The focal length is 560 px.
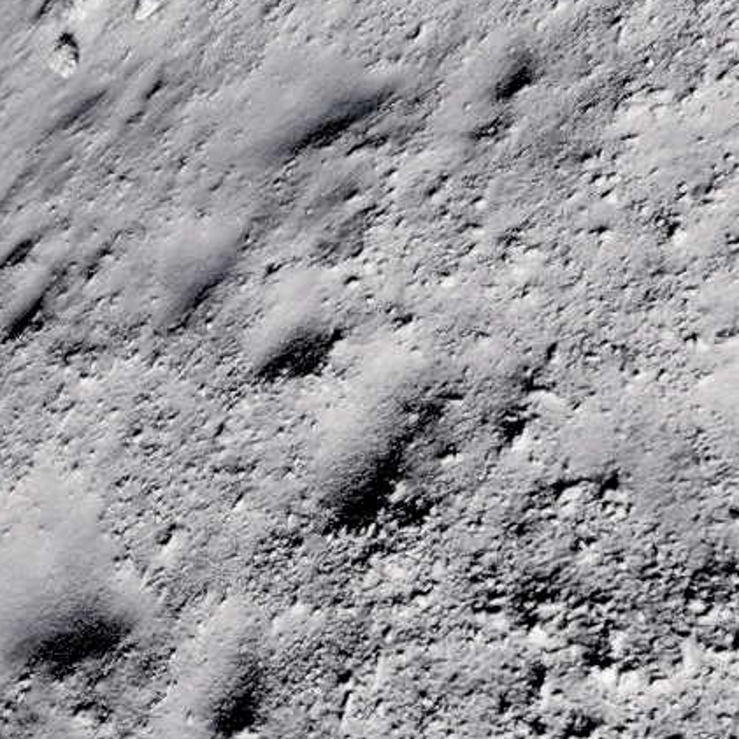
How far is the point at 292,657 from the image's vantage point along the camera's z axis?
317 centimetres

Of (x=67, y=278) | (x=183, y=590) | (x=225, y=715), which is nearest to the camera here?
(x=225, y=715)

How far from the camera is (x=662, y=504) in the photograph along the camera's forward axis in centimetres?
265

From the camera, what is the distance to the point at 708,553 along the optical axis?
8.31 ft

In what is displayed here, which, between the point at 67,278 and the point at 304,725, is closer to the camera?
the point at 304,725

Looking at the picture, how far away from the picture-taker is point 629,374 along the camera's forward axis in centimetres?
286

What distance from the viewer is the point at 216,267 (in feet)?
14.3

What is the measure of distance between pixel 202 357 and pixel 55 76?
19.0 ft

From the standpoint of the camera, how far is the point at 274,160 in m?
4.50

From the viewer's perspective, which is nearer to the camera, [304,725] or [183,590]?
[304,725]

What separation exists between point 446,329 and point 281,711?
2260 millimetres

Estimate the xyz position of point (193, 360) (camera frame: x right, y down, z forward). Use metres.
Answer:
(-1.31, -0.08, 4.14)

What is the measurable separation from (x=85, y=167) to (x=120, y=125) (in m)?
0.60

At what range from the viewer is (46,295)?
533cm

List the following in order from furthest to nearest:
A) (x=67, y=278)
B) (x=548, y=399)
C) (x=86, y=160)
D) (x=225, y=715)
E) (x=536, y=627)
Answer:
1. (x=86, y=160)
2. (x=67, y=278)
3. (x=225, y=715)
4. (x=548, y=399)
5. (x=536, y=627)

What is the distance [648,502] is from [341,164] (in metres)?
3.01

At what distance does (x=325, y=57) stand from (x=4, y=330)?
4074mm

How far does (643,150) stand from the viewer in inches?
124

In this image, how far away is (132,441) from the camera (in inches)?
164

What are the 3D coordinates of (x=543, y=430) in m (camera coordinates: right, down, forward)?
(0.89, 0.30, 2.95)

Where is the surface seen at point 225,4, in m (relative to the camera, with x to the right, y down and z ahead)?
(-1.54, -3.93, 5.67)

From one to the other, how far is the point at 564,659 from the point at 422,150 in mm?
3099
